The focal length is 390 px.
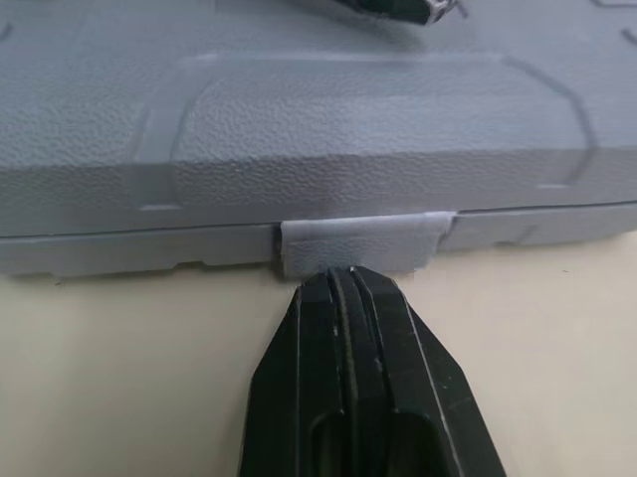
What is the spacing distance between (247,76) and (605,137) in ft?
0.233

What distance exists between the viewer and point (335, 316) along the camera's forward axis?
7.2cm

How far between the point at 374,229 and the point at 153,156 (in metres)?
0.046

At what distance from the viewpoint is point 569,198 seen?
0.088 m

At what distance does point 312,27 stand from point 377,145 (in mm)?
35

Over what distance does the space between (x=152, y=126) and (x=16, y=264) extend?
1.89 inches

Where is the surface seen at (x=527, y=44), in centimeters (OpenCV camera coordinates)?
(4.9, -4.6, 9.0)

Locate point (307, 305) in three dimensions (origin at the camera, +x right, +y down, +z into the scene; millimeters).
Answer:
(-3, 13, 77)

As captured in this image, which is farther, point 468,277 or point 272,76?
point 468,277

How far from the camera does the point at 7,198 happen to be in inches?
2.69

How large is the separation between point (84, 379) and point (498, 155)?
0.330ft

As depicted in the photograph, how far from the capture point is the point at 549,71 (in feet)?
0.278

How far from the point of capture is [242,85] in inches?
2.83

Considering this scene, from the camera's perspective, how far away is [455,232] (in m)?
0.092

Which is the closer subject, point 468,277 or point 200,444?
point 200,444

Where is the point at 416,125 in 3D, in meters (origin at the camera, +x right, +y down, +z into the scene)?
(0.018, -0.022, 0.073)

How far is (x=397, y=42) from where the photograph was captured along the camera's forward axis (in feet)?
0.273

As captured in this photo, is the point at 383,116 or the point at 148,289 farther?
the point at 148,289

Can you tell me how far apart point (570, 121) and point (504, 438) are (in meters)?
0.070

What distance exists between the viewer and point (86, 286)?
9.9 cm

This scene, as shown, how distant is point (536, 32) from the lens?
9.3 cm
